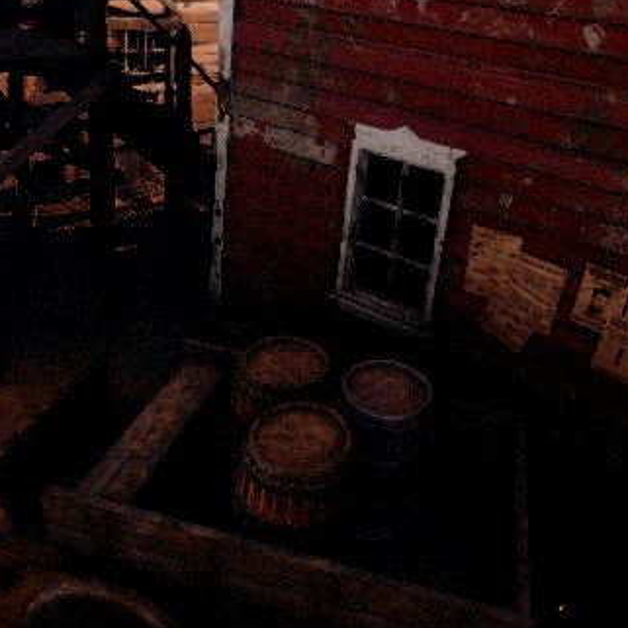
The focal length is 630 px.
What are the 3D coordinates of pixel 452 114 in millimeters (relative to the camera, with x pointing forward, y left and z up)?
(4456, -1051, 1510)

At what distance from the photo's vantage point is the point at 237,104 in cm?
568

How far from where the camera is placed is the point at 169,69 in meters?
9.75

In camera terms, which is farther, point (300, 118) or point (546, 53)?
point (300, 118)

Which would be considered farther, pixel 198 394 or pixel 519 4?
pixel 198 394

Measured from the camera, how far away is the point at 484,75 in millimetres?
4190

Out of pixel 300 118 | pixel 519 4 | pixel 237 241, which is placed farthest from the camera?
pixel 237 241

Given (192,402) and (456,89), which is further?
(192,402)

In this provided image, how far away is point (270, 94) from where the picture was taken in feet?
17.7

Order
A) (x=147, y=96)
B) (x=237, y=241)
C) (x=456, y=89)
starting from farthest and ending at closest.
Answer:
(x=147, y=96) > (x=237, y=241) > (x=456, y=89)

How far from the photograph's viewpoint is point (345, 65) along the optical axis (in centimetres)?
483

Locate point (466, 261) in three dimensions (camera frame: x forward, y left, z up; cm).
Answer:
(490, -123, 44)

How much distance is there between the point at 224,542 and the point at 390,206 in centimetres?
281

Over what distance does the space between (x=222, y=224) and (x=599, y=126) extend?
3.77m

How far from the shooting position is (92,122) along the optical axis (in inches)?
356

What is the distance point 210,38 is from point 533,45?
10258 millimetres

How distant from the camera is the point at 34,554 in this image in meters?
4.35

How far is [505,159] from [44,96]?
8579 millimetres

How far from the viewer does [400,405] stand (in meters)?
4.16

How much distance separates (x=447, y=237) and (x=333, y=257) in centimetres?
117

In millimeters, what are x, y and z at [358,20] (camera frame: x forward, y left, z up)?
(4621, -355, 2333)

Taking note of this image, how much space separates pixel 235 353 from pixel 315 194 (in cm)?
155

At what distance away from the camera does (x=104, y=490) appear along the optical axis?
13.3ft
